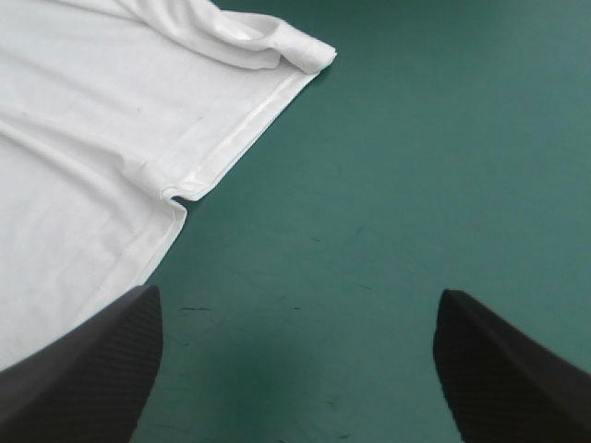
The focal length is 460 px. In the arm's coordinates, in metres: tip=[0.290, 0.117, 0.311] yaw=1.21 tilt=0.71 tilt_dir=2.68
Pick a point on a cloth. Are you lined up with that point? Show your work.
Cloth: pixel (134, 101)
Where the gripper would land if it went straight down: (266, 347)
Offset right in the image ≈ -0.118 m
Offset up in the image ≈ 0.195 m
Image right, in the arm's axes = (cos(yaw), sin(yaw)) = (cos(1.21), sin(1.21)) = (0.353, 0.936)
Image up, in the arm's axes = (-sin(yaw), cos(yaw)) = (-0.936, 0.353)
Move = offset right × image right + offset up × image up = -0.118 × (0.353, 0.936) + 0.195 × (-0.936, 0.353) = (-0.224, -0.042) m
New position = tip + move = (0.290, 0.117) + (-0.224, -0.042) = (0.066, 0.075) m
Length of the move = √((-0.224)² + (-0.042)²) = 0.228 m
Lined up (within 0.02 m)? 0.228 ≥ 0.02, so no
